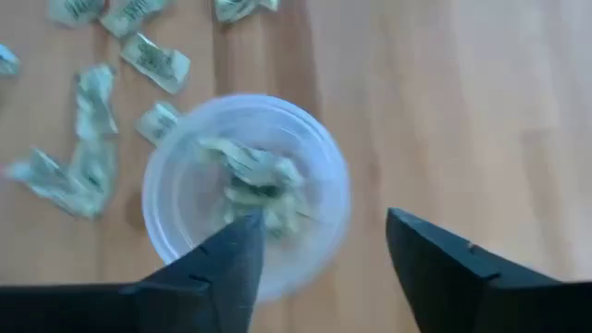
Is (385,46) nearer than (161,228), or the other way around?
(161,228)

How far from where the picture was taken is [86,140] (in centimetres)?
23.4

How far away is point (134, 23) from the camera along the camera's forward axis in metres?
0.254

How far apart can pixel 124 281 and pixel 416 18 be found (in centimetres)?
32.9

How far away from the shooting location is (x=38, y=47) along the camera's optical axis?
24.8cm

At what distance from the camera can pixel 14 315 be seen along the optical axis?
0.036 m

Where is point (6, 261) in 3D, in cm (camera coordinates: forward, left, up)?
(22.2, 21.9, -6.9)

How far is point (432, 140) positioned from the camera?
0.837 feet

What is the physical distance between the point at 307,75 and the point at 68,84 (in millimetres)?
197

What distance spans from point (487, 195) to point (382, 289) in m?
0.118

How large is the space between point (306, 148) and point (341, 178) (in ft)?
0.089

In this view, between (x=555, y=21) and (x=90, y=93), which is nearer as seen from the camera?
(x=90, y=93)

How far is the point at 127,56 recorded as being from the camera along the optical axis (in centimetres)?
25.0

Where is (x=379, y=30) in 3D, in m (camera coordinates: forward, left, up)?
(0.268, -0.071, 0.123)

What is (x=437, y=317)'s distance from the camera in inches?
2.93

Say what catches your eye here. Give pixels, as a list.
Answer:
- clear cup (246,189)

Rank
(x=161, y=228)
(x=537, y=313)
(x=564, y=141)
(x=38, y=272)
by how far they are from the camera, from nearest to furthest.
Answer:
(x=537, y=313), (x=161, y=228), (x=38, y=272), (x=564, y=141)

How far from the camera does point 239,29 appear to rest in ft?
0.856
